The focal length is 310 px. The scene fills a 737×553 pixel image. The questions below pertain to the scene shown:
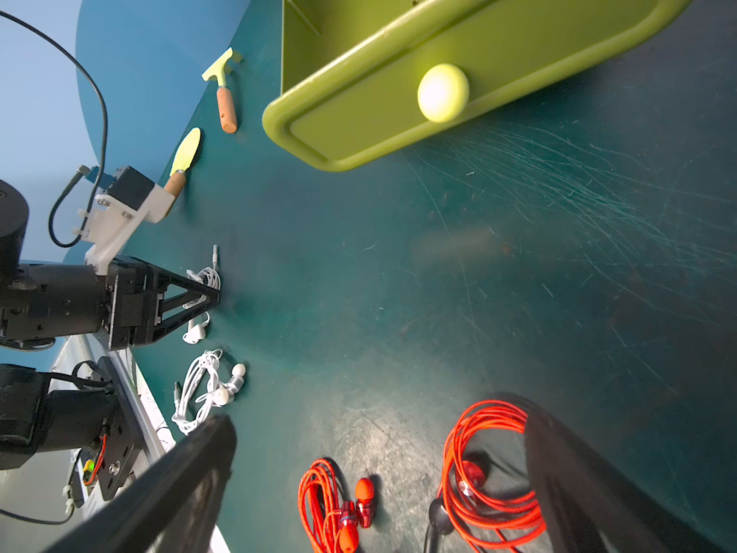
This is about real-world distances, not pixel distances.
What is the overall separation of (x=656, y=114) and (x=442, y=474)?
236mm

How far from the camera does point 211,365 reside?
324mm

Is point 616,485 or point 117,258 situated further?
point 117,258

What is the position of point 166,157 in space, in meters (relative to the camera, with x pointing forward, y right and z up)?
(0.631, -0.417, 0.230)

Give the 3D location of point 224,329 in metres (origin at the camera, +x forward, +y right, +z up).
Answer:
(0.352, -0.163, -0.055)

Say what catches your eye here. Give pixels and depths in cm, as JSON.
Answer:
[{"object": "red coil", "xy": [452, 459], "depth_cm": 18.3}]

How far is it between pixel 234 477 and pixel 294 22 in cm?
34.9

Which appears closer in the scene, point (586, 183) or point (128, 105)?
point (586, 183)

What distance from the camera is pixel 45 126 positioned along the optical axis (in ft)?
1.686

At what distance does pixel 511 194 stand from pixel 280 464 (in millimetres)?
265

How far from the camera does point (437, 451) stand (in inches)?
7.84

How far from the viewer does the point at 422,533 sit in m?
0.191

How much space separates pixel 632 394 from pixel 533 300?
6.2cm

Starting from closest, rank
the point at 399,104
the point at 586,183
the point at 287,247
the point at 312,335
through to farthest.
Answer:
the point at 399,104
the point at 586,183
the point at 312,335
the point at 287,247

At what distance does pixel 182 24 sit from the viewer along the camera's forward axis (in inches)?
22.84

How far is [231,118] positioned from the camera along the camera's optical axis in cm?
47.1

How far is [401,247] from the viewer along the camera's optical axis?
0.836ft

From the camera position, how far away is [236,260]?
1.244 ft
